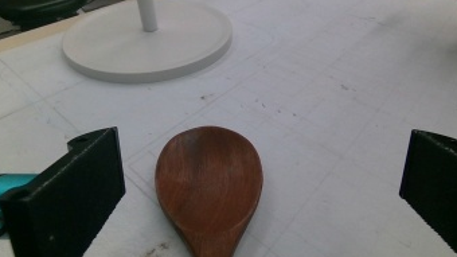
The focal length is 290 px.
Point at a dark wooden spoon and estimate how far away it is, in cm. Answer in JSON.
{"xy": [210, 168], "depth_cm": 20.7}
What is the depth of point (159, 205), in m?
0.197
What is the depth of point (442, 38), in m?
0.392
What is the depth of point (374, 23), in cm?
42.3
